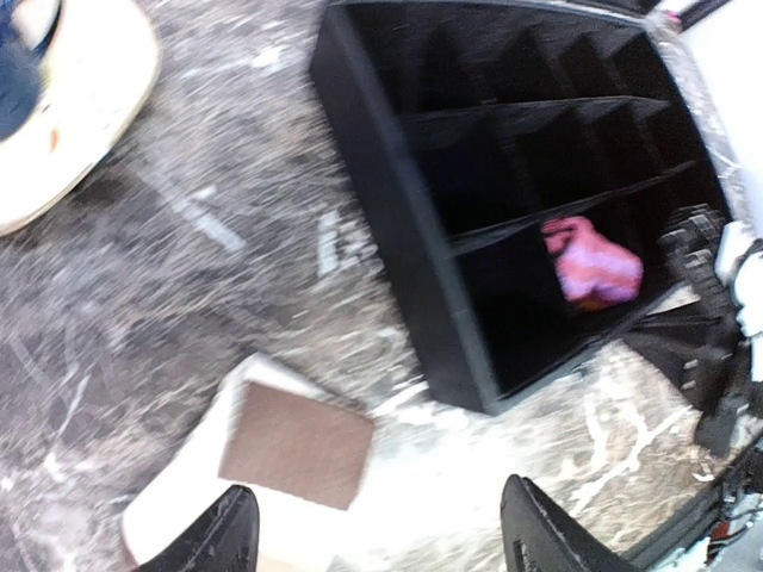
### In gripper-forward terms, how far away is the black case located at column 485, row 119 from the tips? (in cm) No need to be exact.
19 centimeters

### In this wrist-cam shot, is the black case located at column 485, row 119 right of the fingers? Yes or no?
yes

